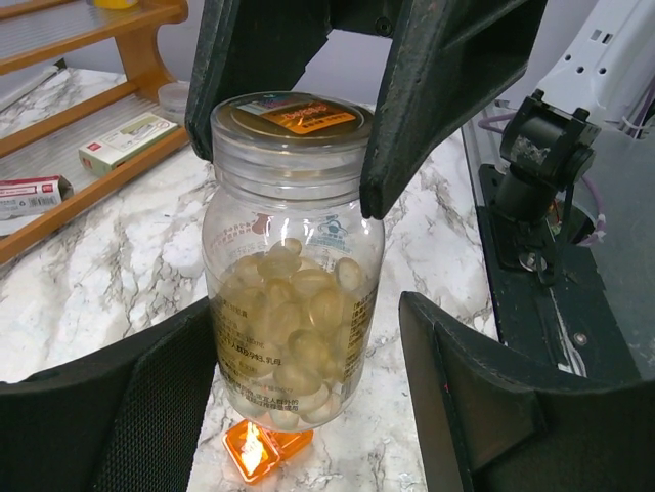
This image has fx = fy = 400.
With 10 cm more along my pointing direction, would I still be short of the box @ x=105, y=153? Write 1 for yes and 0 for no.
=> 1
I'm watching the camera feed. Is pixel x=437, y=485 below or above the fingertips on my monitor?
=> below
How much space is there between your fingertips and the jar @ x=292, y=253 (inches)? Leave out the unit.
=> 2.4
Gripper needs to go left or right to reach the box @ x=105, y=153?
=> left
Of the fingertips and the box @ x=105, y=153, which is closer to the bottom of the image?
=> the fingertips
